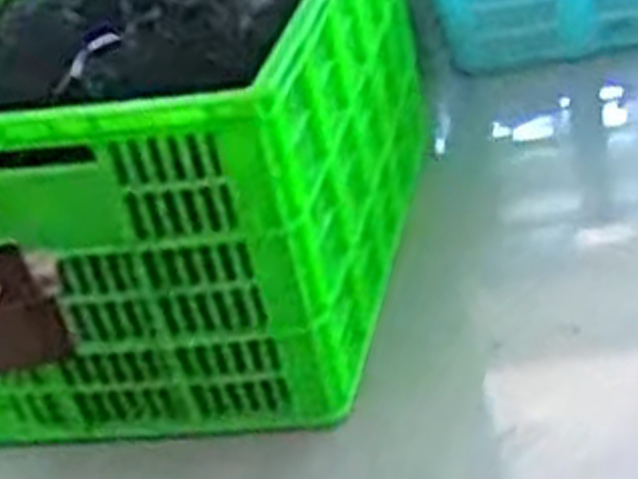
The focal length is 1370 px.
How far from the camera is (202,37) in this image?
1.447 metres

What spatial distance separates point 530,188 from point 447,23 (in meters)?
0.318

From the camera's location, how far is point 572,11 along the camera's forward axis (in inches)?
93.93

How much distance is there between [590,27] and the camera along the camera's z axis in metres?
2.420

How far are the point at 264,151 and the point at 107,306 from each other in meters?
0.235

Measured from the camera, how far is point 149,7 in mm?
1610

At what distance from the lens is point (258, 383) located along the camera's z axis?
1430 mm

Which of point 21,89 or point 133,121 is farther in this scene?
point 21,89

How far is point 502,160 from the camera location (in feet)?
7.769

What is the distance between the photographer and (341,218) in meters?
1.490

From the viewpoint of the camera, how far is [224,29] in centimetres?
144.0

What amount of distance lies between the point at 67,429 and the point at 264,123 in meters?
0.438

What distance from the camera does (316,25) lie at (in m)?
1.502

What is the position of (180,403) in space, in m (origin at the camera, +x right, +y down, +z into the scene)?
(-0.140, 0.169, 1.463)

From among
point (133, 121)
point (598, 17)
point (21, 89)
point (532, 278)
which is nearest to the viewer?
point (133, 121)

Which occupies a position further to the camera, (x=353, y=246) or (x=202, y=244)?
(x=353, y=246)

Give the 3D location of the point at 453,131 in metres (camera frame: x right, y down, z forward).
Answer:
(0.229, -0.183, 2.334)

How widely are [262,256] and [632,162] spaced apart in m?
1.280

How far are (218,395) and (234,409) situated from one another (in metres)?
0.026

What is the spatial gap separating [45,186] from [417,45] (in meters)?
0.991

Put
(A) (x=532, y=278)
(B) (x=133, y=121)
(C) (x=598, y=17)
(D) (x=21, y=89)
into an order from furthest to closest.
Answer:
(C) (x=598, y=17) > (A) (x=532, y=278) > (D) (x=21, y=89) > (B) (x=133, y=121)

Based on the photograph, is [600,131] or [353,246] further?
[600,131]

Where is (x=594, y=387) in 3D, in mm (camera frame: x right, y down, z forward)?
(283, 153, 1394)
